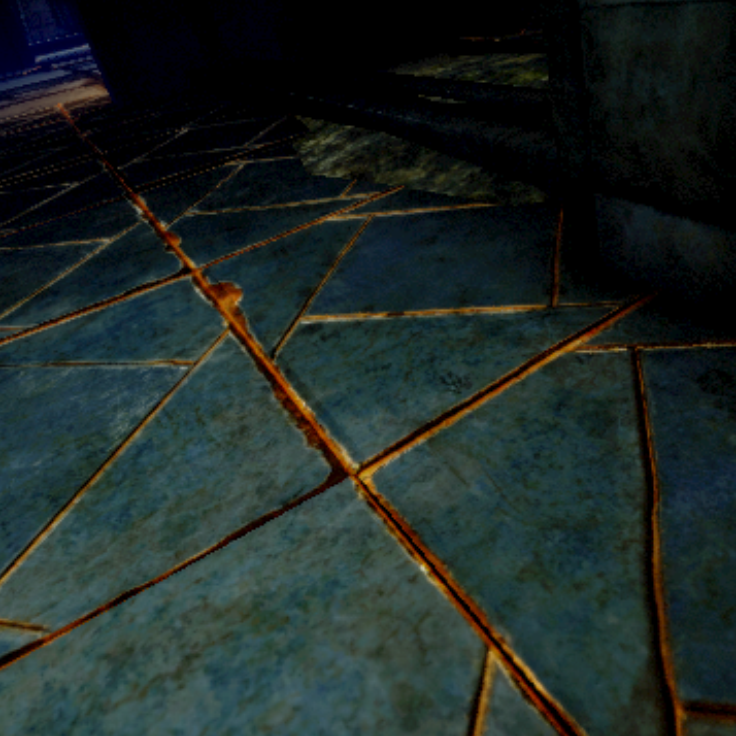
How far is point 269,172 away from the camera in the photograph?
106 inches

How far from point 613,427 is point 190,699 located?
0.67 meters

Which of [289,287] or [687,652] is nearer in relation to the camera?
[687,652]

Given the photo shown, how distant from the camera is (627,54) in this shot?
1067 mm

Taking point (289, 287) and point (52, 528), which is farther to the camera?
point (289, 287)

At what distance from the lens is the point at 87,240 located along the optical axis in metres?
2.46

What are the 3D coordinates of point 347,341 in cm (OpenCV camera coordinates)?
(-4, -6, 142)

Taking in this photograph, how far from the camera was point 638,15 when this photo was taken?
3.31ft

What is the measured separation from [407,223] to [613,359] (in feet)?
2.99

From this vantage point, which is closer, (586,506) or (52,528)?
(586,506)

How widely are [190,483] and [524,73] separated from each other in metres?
2.29

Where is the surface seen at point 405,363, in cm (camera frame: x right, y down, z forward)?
(8, -1, 129)

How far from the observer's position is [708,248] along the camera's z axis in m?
1.11

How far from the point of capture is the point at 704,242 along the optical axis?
1115 millimetres

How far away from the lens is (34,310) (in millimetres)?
2000

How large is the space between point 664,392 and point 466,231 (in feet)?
2.76

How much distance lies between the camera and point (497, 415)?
3.64 ft

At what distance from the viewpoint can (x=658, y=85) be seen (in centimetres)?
104

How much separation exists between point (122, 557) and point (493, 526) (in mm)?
556

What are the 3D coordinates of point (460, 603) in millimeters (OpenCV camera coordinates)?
(119, 280, 835)

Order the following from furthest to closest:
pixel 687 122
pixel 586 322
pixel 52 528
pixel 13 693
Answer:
pixel 586 322, pixel 52 528, pixel 687 122, pixel 13 693

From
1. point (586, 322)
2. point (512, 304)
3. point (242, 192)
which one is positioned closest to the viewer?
point (586, 322)

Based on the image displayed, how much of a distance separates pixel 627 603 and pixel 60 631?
0.74 metres
